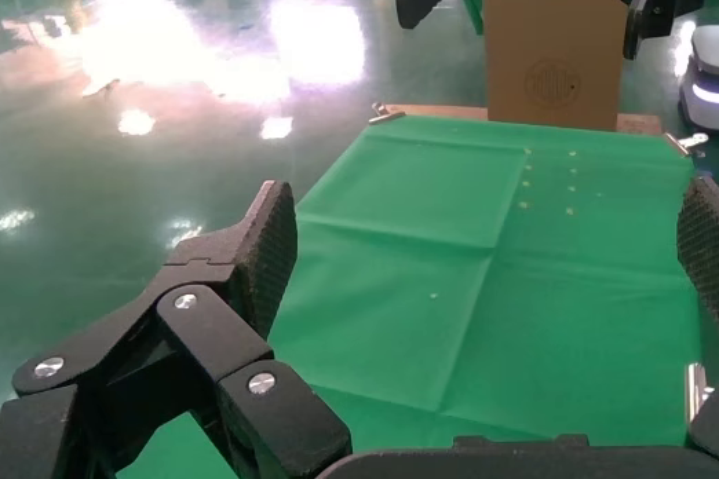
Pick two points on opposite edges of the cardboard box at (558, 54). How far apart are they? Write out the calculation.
Physical span ≈ 37.2 cm
Opposite edges: (486, 48), (623, 60)
Span in the image = √((623 − 486)² + (60 − 48)²) = 138 px
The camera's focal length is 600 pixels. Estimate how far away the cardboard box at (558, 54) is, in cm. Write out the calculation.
Distance from the camera = focal length × physical span / span in the image = 600 × 37.2 / 138 = 161.7 cm
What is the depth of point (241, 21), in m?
3.45
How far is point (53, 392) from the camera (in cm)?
8.7
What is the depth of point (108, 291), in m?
1.78
